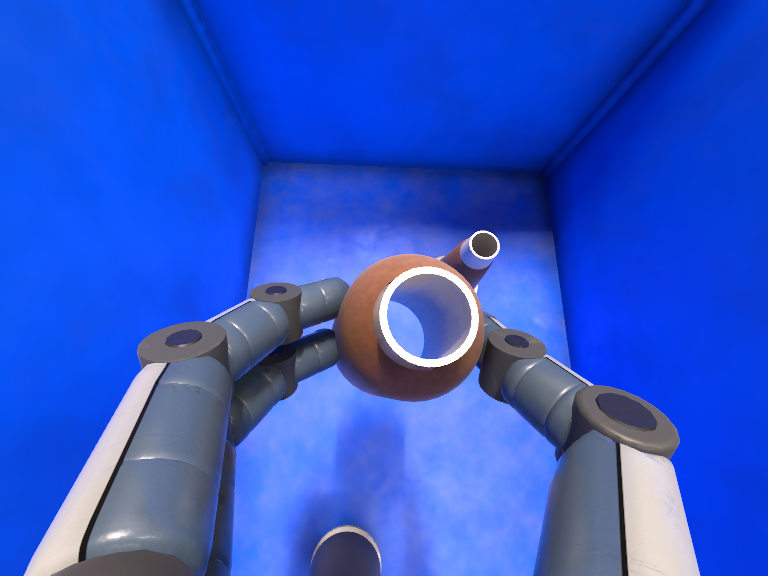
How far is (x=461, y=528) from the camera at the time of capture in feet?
1.01

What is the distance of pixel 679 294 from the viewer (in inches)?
9.08

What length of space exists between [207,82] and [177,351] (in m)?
0.29

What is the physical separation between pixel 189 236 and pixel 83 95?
10.5 cm

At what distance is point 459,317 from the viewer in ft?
0.31

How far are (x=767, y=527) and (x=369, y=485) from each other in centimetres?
27.5

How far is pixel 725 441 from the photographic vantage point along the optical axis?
19.9cm

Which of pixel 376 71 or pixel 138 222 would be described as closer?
pixel 138 222

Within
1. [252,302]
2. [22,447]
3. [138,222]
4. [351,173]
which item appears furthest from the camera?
[351,173]

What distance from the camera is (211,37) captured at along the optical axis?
250 mm

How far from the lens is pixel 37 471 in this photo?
0.13 m

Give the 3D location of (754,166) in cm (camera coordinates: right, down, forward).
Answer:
(22.2, -7.3, 18.7)

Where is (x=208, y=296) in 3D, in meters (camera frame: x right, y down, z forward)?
(-0.152, 0.007, 0.271)

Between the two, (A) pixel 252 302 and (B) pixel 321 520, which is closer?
(A) pixel 252 302

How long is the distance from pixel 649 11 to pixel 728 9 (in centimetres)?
4.4

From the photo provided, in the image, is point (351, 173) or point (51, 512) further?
point (351, 173)

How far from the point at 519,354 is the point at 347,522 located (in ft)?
0.99

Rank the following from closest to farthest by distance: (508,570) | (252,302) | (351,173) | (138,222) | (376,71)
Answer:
(252,302), (138,222), (376,71), (508,570), (351,173)

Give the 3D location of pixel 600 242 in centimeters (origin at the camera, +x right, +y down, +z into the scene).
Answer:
(21.6, -4.5, 31.1)

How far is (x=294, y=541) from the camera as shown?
0.976ft

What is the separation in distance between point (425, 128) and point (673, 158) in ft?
0.71

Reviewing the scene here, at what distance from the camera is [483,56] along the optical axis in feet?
0.86

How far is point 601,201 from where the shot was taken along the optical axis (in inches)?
12.26
